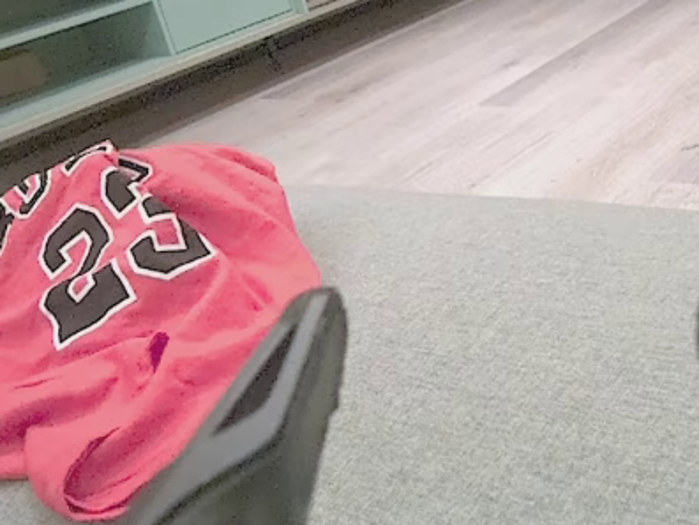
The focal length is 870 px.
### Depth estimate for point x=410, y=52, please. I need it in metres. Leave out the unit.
2.467

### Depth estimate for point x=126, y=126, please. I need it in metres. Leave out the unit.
2.444

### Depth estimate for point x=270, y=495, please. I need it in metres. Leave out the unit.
0.086

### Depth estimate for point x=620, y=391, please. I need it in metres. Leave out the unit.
0.297

